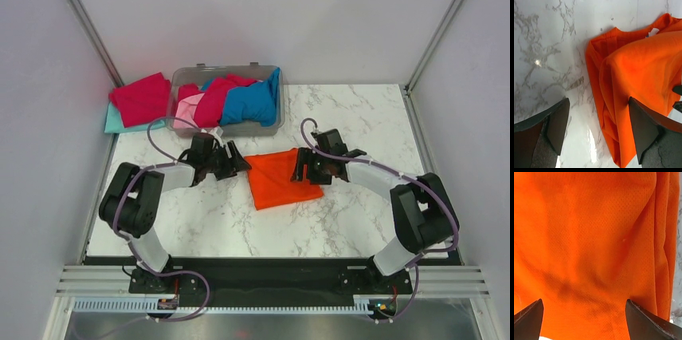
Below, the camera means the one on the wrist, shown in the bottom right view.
Measure the sideways offset of the orange cloth at pixel (563,242) from the jaws. Report lengths in metres.

left: 0.016m

How far in the gripper's pointing direction does the orange cloth at pixel (563,242) lie beyond the fingertips? Report lengths in metres.

0.037m

